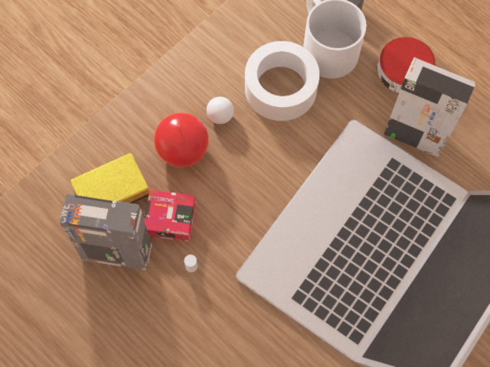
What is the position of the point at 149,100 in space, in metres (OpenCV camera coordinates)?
(-0.146, -0.128, 1.334)

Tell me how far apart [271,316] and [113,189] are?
0.289 meters

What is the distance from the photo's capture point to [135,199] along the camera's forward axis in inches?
49.96

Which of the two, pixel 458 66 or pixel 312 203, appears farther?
pixel 458 66

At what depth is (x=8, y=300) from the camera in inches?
48.02

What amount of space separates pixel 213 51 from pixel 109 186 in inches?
11.04

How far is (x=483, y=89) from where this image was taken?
6.931 feet

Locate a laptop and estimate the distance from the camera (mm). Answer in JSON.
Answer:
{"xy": [380, 257], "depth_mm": 1232}

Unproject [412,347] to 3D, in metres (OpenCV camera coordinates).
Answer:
(0.213, 0.209, 1.106)

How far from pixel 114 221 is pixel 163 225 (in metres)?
0.153

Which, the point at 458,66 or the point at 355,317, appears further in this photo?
the point at 458,66

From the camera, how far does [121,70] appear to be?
6.973 feet

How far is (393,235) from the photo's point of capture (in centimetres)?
124.4

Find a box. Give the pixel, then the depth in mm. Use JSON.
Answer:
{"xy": [428, 107], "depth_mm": 1186}

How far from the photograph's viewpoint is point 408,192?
1.268m

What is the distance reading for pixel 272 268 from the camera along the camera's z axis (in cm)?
122.6

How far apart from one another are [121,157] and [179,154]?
9.2 centimetres

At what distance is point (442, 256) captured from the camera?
3.939 ft

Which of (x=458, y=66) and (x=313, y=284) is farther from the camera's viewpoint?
(x=458, y=66)
